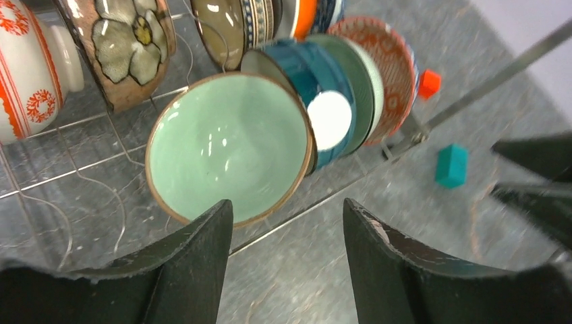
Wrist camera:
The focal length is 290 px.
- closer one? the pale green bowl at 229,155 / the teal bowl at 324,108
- In the comparison between the pale green bowl at 229,155 and the teal bowl at 324,108, the closer to the camera is the teal bowl.
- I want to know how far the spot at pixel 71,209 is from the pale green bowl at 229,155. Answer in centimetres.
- The distance separating the spot at pixel 71,209 and the pale green bowl at 229,155 is roughly 15.3 cm.
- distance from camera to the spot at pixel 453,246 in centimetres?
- Along the camera's viewing axis, the spot at pixel 453,246 is 35.2 cm out.
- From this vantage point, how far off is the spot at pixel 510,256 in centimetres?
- The photo places the spot at pixel 510,256 at a depth of 37.0 cm.
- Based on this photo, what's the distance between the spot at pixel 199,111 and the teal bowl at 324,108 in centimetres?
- The distance of the spot at pixel 199,111 from the teal bowl at 324,108 is about 10.1 cm.
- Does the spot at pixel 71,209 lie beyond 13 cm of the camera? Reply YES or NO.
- YES
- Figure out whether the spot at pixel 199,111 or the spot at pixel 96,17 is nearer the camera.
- Between the spot at pixel 199,111 and the spot at pixel 96,17, the nearer to the camera turns out to be the spot at pixel 96,17.
